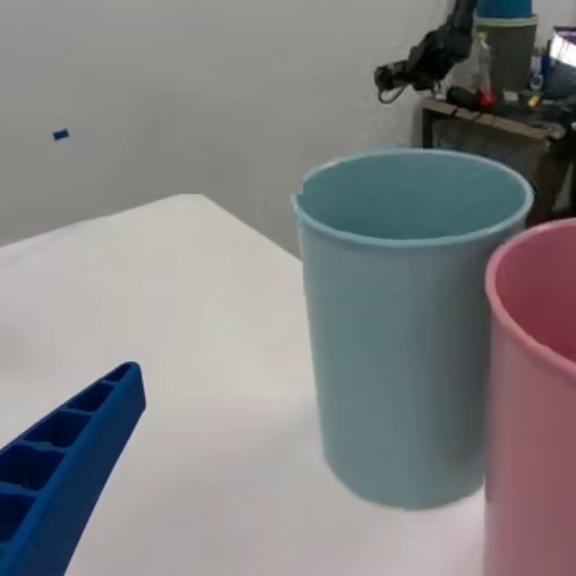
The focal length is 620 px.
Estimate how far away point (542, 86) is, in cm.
199.1
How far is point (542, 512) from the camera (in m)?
0.296
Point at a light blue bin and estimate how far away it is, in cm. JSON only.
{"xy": [406, 352], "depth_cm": 39.2}
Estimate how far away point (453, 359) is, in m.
0.396
